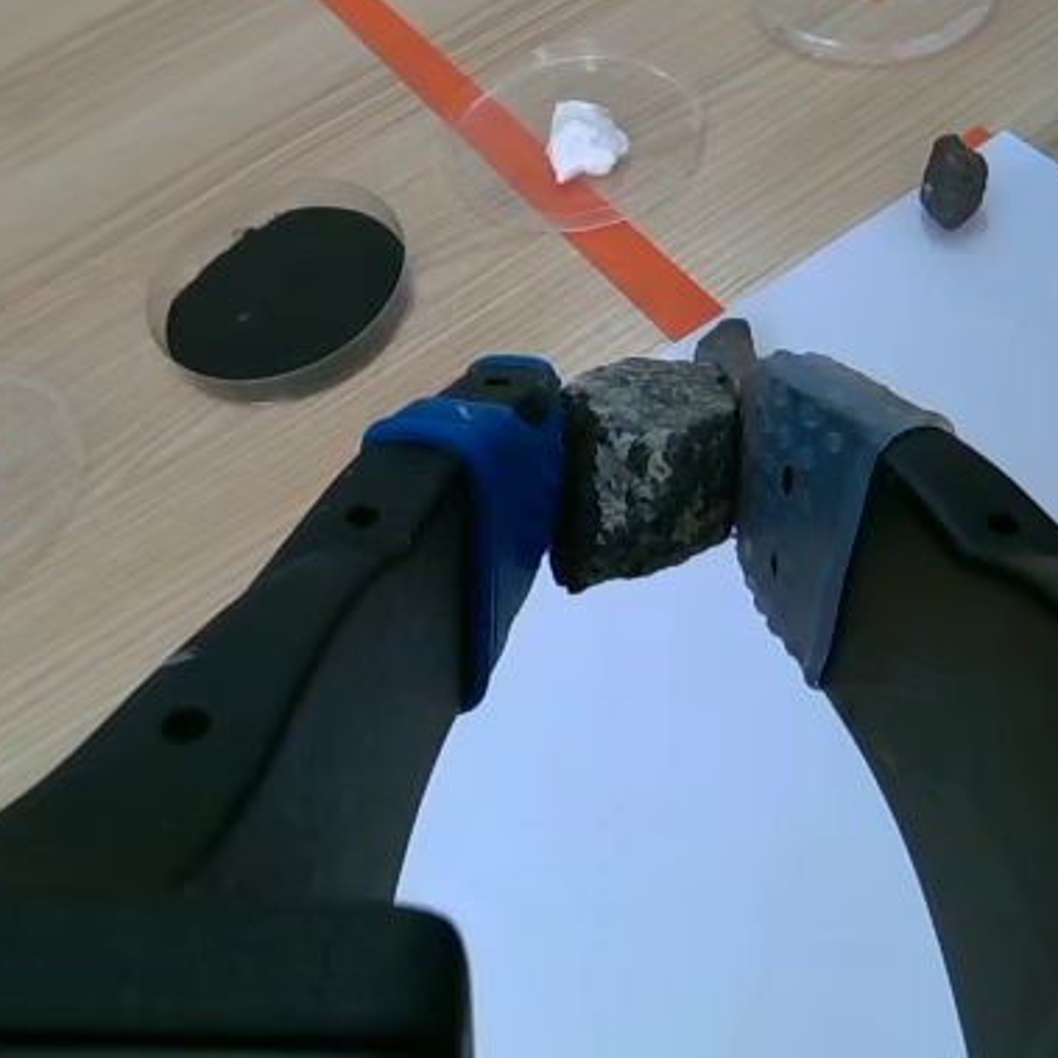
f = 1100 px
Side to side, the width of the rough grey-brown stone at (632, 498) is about 23 mm.
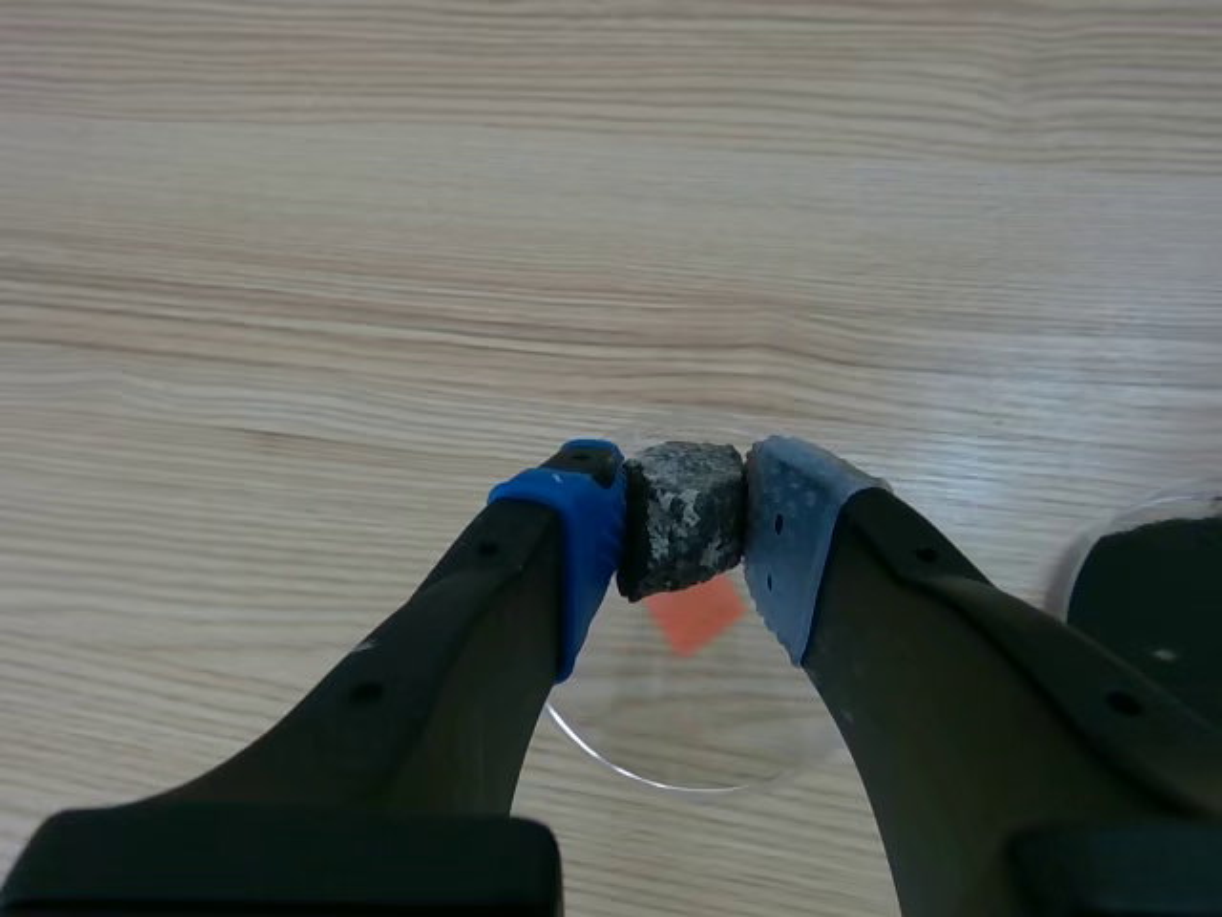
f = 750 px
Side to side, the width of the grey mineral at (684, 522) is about 23 mm.
